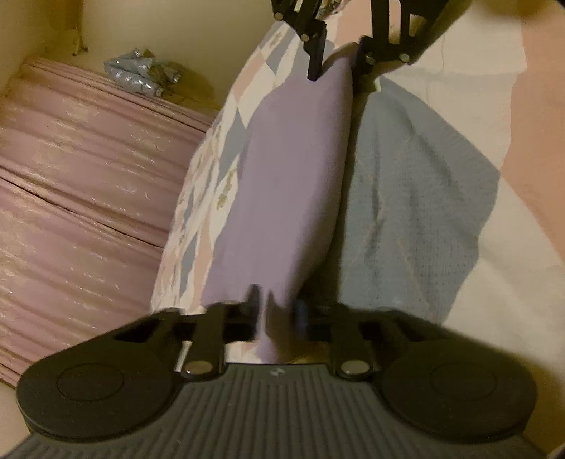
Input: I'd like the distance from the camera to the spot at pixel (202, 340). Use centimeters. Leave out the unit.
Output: 7.1
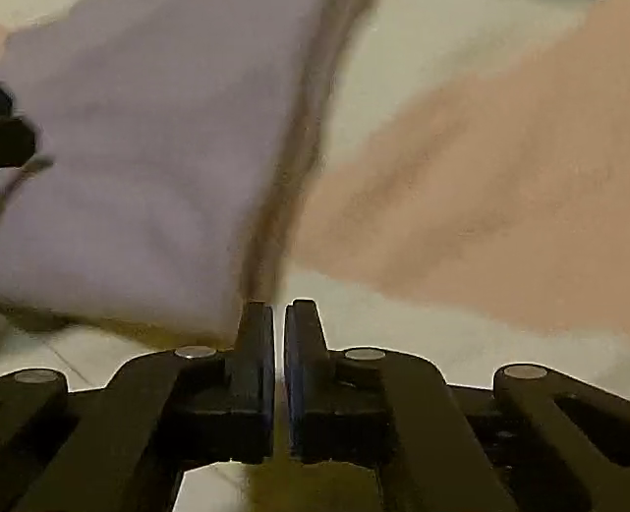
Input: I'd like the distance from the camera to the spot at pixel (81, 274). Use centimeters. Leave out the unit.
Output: 21.6
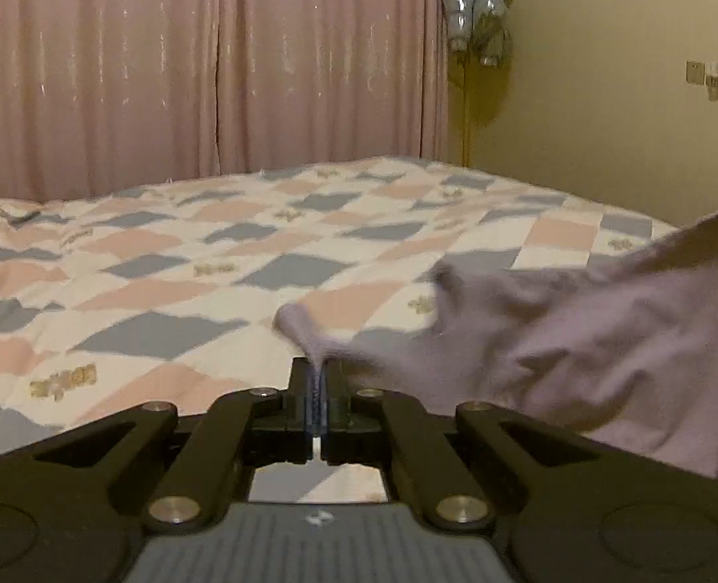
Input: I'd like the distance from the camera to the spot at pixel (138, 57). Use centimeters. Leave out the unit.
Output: 170.1
